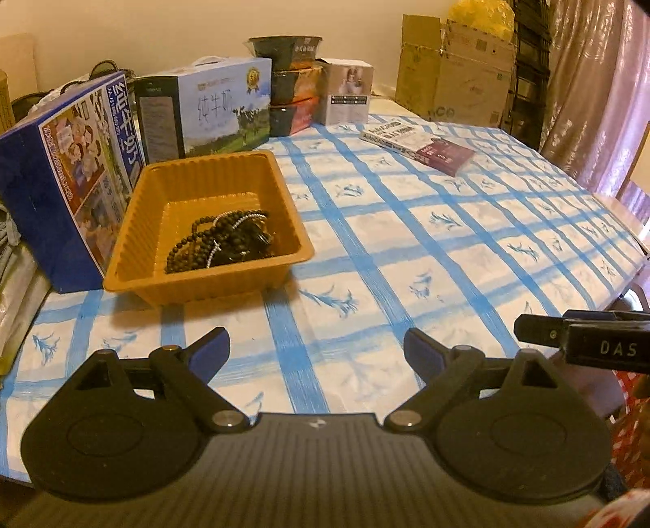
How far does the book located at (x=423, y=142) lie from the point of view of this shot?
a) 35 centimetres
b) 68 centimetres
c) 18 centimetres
b) 68 centimetres
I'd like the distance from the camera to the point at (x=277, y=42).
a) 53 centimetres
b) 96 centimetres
a) 53 centimetres
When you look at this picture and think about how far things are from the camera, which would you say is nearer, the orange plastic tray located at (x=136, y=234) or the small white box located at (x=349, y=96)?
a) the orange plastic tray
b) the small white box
a) the orange plastic tray
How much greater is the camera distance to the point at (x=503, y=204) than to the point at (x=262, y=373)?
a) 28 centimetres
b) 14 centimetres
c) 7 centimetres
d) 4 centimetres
a) 28 centimetres
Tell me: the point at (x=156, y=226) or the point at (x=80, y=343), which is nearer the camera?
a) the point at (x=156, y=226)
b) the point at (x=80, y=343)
b) the point at (x=80, y=343)
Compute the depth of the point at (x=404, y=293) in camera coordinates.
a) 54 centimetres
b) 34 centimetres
b) 34 centimetres
